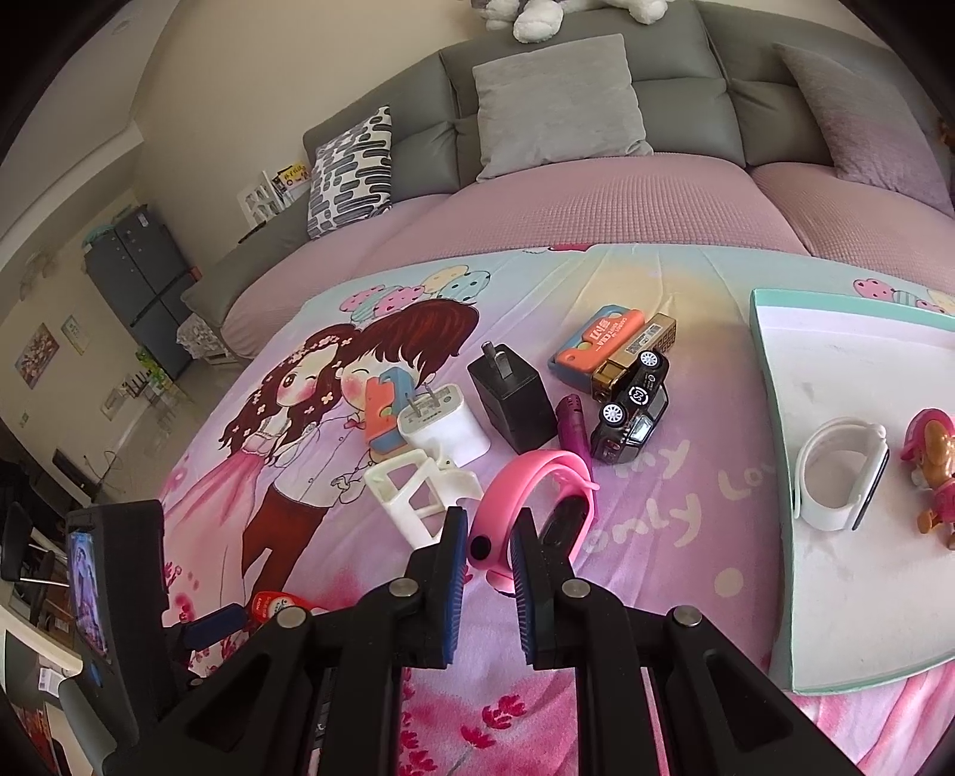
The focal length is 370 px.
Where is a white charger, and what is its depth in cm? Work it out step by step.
Pixel: (441, 424)
Opposite edges: (412, 446), (472, 412)
Span in the image = √((472 - 412)² + (446 - 412)²) = 69 px
Actual span ≈ 3.9 cm
Depth = focal length × actual span / span in the image = 370 × 3.9 / 69 = 20.9 cm
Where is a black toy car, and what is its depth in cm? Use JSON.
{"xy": [632, 406], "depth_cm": 17.5}
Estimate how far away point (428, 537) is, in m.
0.173
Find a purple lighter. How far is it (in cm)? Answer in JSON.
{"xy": [573, 424], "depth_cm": 19.9}
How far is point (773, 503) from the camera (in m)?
0.136
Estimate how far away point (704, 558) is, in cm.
13.8
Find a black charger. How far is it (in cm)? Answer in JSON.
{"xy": [513, 400], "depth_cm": 18.6}
